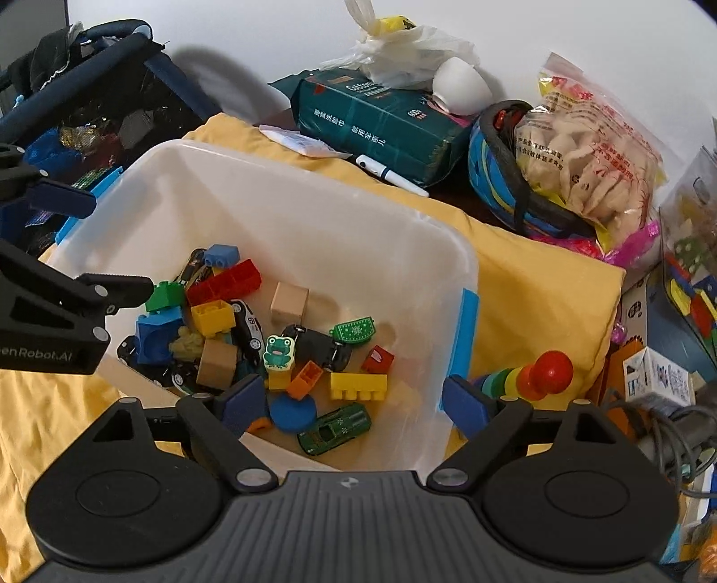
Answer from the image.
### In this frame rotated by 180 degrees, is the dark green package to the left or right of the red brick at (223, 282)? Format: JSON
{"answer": "left"}

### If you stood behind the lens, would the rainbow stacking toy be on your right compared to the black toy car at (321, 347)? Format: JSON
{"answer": "yes"}

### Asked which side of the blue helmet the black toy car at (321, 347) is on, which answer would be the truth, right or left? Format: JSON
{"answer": "left"}

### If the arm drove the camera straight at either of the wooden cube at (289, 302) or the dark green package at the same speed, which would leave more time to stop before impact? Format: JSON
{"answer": "the dark green package"}

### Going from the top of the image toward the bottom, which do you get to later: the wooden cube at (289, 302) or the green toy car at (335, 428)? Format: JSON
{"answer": "the green toy car"}

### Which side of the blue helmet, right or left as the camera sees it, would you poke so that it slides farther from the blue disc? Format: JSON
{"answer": "left"}

